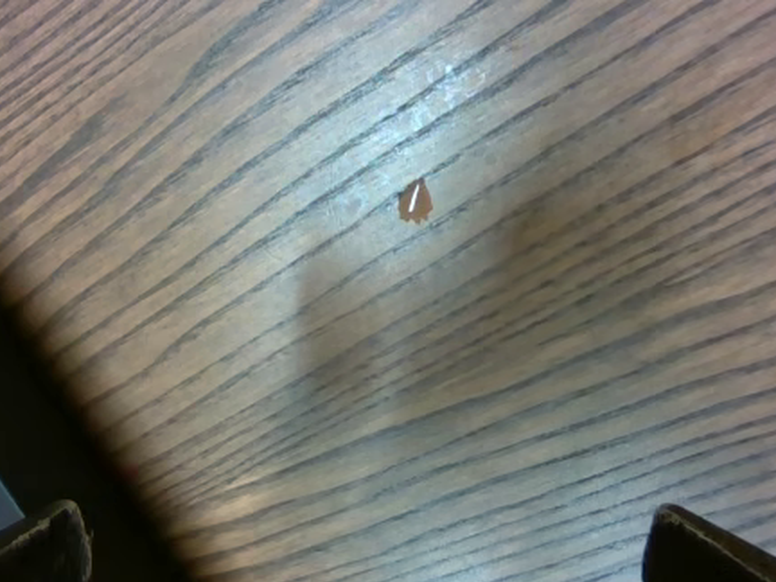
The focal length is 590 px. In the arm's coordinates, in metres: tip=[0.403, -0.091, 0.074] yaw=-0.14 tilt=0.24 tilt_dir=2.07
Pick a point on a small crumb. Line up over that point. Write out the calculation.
Small crumb: at (414, 198)
Where the gripper would land: (403, 379)
Error right in the image ≈ 0.002 m
Error up in the image ≈ 0.052 m
Image right, in the arm's axes = (cos(yaw), sin(yaw)) = (cos(-0.14), sin(-0.14)) = (0.990, -0.140)
Image up, in the arm's axes = (-sin(yaw), cos(yaw)) = (0.140, 0.990)
Move = error right × image right + error up × image up = 0.002 × (0.990, -0.140) + 0.052 × (0.140, 0.990) = (0.009, 0.051) m
Goal = tip + move = (0.403, -0.091) + (0.009, 0.051) = (0.412, -0.040) m
Distance to move = √(0.009² + 0.051²) = 0.052 m
Lined up before moving (within 0.02 m)? 0.052 ≥ 0.02, so no
